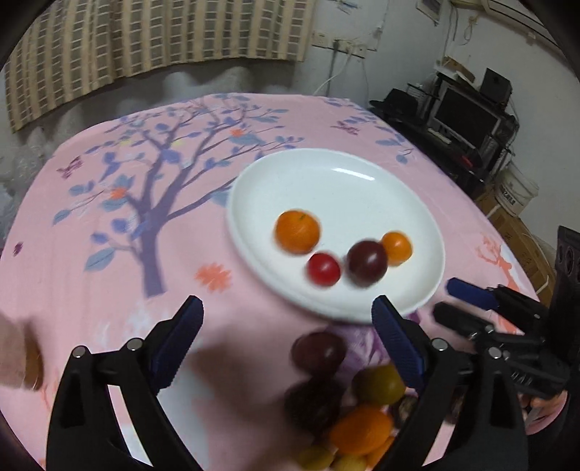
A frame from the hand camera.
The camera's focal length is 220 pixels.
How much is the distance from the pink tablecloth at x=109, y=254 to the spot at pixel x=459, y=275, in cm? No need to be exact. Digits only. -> 43
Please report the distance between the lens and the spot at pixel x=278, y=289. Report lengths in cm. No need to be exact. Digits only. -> 16
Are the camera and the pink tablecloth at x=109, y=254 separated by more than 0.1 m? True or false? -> True
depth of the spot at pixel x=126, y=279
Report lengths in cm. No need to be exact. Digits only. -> 18
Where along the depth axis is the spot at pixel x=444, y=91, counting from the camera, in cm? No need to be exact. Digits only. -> 94
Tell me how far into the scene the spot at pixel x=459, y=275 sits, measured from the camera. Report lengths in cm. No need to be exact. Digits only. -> 23
